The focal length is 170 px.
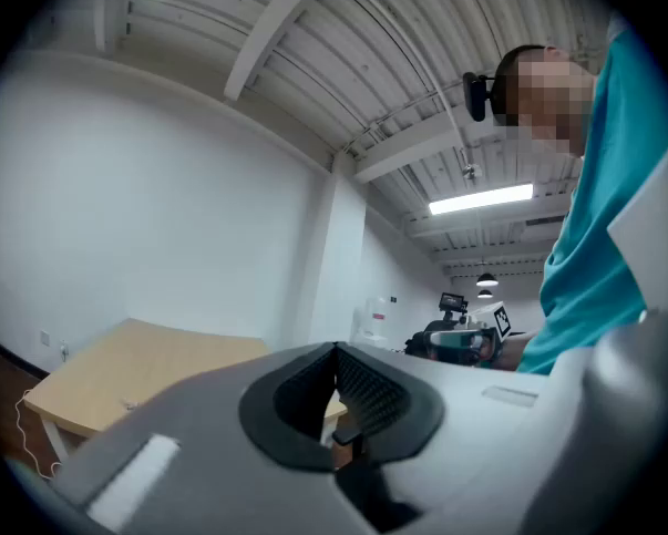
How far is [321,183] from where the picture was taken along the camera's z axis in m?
1.71

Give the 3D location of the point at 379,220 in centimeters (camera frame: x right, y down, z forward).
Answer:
(70.6, -71.9, 249.5)

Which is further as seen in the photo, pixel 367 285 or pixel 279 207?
pixel 367 285

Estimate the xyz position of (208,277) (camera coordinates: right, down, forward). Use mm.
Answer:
(-877, 74, 1003)

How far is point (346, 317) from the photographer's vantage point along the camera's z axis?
1570 millimetres

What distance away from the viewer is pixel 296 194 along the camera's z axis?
149.8cm

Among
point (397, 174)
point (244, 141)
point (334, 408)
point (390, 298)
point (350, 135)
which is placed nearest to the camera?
point (334, 408)

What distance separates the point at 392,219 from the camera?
8.886ft

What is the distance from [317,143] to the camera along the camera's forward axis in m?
1.56

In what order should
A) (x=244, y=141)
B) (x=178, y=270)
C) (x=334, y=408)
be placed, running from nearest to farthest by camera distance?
(x=334, y=408), (x=178, y=270), (x=244, y=141)

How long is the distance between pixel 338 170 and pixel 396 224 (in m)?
1.58

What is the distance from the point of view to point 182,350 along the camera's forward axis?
610 millimetres

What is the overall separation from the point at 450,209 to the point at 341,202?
1.21 metres

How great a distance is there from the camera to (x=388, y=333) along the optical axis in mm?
2574

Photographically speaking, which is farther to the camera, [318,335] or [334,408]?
[318,335]

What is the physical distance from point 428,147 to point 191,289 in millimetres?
2206

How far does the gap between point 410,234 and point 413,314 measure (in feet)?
5.38

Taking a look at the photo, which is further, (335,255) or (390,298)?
(390,298)

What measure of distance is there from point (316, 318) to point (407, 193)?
2.27m

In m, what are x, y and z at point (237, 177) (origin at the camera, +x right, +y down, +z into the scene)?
(-0.765, -0.719, 1.119)

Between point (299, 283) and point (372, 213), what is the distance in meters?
1.53

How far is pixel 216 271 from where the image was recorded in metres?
1.04

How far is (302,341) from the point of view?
1.33m
